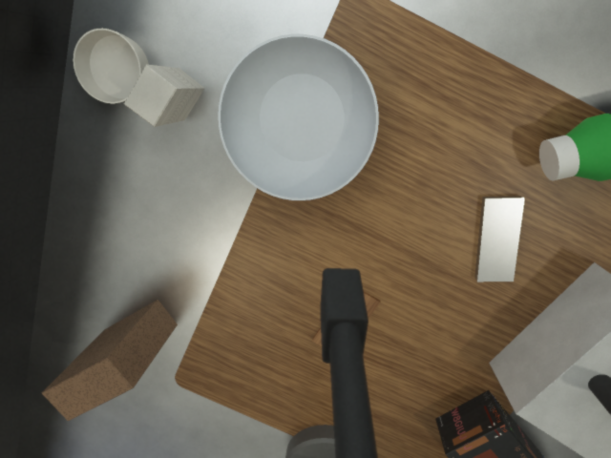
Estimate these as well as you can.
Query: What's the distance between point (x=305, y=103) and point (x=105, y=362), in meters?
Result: 0.25 m.
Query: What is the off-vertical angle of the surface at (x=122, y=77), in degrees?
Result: 90 deg.
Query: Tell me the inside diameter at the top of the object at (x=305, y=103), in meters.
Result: 0.11 m.
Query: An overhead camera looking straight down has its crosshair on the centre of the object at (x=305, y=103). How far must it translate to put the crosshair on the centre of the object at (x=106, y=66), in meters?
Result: 0.15 m.
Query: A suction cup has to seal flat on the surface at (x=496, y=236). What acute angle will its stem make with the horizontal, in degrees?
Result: 90 deg.
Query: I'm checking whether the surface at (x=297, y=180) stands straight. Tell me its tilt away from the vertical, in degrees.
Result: 45 deg.
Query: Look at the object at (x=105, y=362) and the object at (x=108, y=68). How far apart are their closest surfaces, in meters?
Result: 0.18 m.
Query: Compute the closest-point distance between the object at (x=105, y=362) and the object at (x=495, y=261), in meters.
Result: 0.28 m.
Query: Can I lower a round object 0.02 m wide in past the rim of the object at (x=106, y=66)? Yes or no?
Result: Yes.
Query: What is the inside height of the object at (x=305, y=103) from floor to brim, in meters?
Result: 0.03 m.
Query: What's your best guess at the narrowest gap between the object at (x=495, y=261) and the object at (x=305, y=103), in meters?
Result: 0.11 m.
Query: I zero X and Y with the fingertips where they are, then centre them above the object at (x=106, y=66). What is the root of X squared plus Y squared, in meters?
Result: 0.14 m.
